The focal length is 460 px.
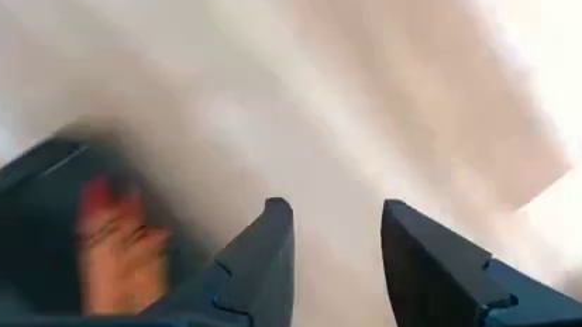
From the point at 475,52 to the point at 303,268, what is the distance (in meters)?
0.120

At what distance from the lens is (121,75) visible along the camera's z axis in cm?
16.2

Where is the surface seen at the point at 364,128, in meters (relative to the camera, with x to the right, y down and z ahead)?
(0.030, -0.014, 0.188)

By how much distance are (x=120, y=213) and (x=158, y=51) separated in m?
0.062

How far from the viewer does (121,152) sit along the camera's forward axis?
0.174m

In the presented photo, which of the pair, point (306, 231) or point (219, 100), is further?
point (306, 231)

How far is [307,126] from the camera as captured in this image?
18.3 centimetres

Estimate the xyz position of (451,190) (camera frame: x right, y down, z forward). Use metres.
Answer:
(0.074, 0.013, 0.210)

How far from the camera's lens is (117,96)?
16.5 centimetres

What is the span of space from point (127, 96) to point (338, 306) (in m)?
0.139

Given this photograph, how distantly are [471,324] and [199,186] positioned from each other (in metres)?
0.138

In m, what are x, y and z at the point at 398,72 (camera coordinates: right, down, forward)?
(0.043, -0.036, 0.181)

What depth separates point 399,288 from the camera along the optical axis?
9.1cm

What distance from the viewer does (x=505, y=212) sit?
221 mm

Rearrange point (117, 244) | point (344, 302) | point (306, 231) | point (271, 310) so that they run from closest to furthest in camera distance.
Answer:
point (271, 310) < point (117, 244) < point (306, 231) < point (344, 302)

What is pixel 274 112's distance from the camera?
0.585ft

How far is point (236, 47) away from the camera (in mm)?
165

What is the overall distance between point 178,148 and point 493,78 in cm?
13.3

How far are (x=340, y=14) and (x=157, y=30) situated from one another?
0.216 feet

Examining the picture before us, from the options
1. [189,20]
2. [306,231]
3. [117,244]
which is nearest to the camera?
[189,20]

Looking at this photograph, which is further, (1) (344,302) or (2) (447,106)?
(1) (344,302)

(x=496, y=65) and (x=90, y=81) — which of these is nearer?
(x=90, y=81)

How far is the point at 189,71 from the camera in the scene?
6.53 inches
